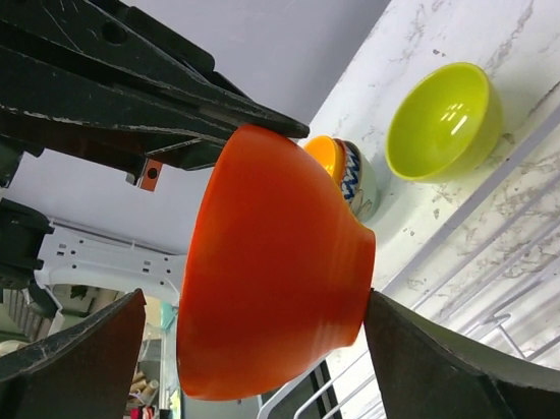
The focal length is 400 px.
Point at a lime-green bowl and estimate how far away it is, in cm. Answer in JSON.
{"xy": [447, 124], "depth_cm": 39.7}
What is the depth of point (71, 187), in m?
0.792
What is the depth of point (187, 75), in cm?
15.1
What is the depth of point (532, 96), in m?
0.345
